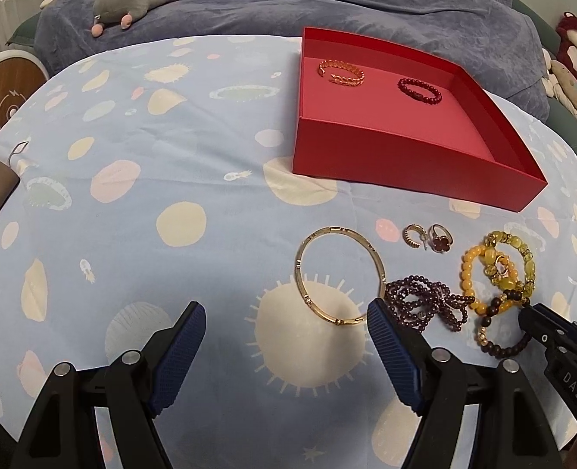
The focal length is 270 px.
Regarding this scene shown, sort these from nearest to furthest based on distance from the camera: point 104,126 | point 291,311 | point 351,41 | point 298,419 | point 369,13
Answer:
point 298,419
point 291,311
point 104,126
point 351,41
point 369,13

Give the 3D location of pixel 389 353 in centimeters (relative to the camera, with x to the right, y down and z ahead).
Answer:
(3.8, 4.5, 8.9)

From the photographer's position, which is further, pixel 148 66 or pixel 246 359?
pixel 148 66

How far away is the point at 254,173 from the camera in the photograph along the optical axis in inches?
7.42

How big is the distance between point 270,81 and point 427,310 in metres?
0.274

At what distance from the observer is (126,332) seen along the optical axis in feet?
0.410

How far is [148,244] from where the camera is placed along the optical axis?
0.154 meters

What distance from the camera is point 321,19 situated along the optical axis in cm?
62.8

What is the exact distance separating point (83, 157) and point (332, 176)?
0.231m

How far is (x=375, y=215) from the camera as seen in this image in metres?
0.179

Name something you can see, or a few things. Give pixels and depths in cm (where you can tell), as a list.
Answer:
- dark red bead bracelet (420, 90)
- light blue spotted cloth (133, 192): 17.4 cm
- gold bangle (341, 277)
- gold chain bracelet (341, 72)
- purple bead strand (426, 303)
- red box (392, 153): 16.4 cm

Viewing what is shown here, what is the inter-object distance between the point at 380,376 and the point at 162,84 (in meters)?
0.353

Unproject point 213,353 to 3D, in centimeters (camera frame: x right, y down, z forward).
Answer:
(-3.9, 6.3, 12.7)

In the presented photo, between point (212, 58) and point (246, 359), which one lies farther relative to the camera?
point (212, 58)

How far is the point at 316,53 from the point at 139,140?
26.0 centimetres

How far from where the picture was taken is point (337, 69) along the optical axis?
0.978 ft

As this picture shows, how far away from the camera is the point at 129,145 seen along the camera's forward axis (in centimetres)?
20.0

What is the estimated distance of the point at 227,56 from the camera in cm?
30.3
